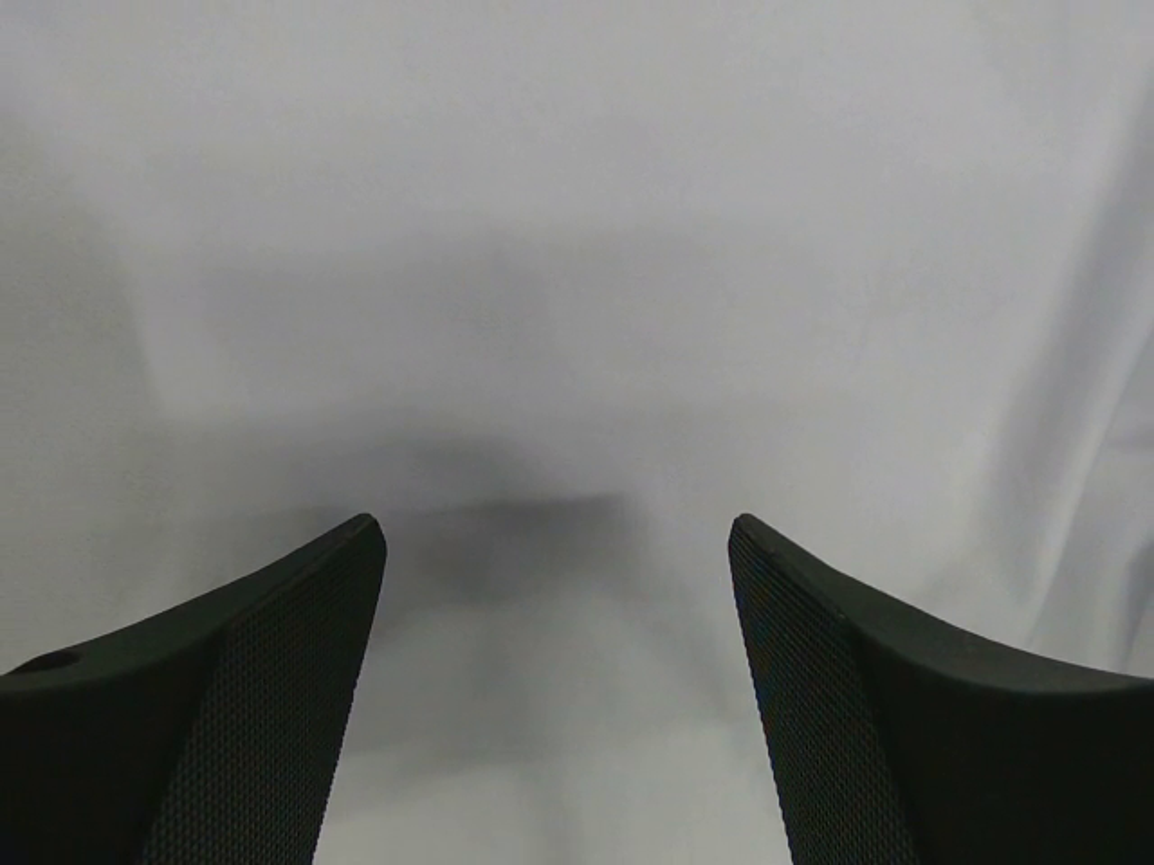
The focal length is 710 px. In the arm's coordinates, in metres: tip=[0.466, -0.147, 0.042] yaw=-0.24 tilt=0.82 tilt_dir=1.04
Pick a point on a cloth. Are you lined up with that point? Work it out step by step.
Cloth: pixel (554, 287)
Where the gripper would land if lowered straight down: (528, 510)
Offset right in the image ~ 0.006 m
Offset up in the image ~ 0.053 m
Image right, in the arm's axes = (cos(yaw), sin(yaw)) = (cos(-0.24), sin(-0.24)) = (0.971, -0.238)
Image up, in the arm's axes = (-sin(yaw), cos(yaw)) = (0.238, 0.971)
Move = offset right * image right + offset up * image up = 0.006 * (0.971, -0.238) + 0.053 * (0.238, 0.971) = (0.018, 0.050) m
Target = tip + move = (0.466, -0.147) + (0.018, 0.050) = (0.484, -0.097) m
Distance to move = sqrt(0.018**2 + 0.050**2) = 0.053 m
Lined up (within 0.02 m)? 0.053 >= 0.02, so no
